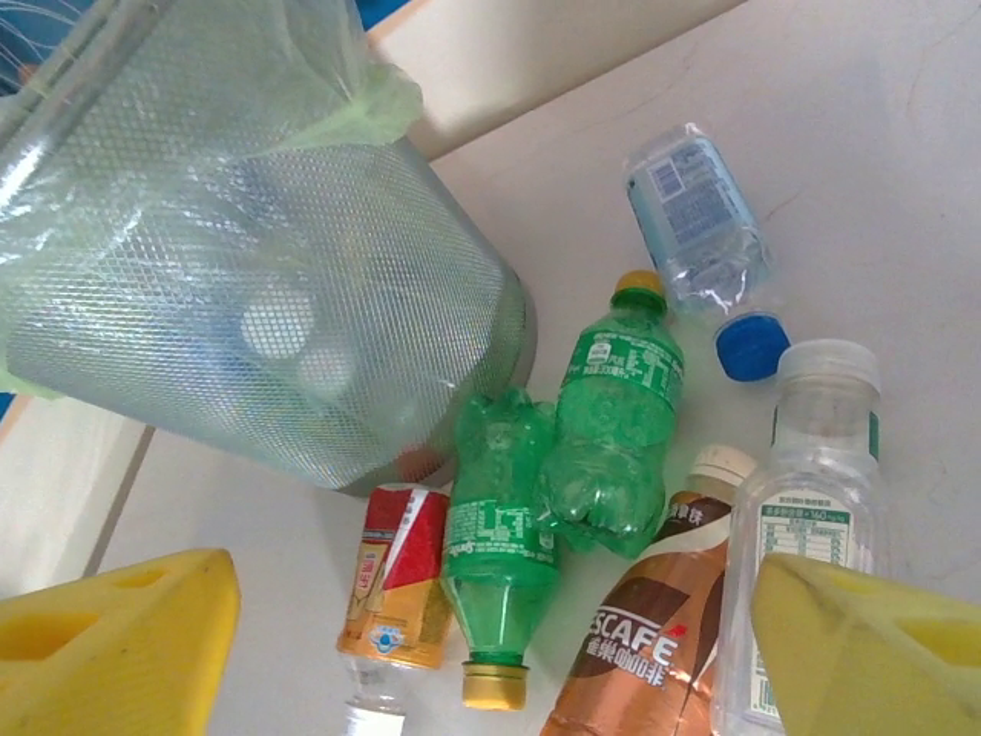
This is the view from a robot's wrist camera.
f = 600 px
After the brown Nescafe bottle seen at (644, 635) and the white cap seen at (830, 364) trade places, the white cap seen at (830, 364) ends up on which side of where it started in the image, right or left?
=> left
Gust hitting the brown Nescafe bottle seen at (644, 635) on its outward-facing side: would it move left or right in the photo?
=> left
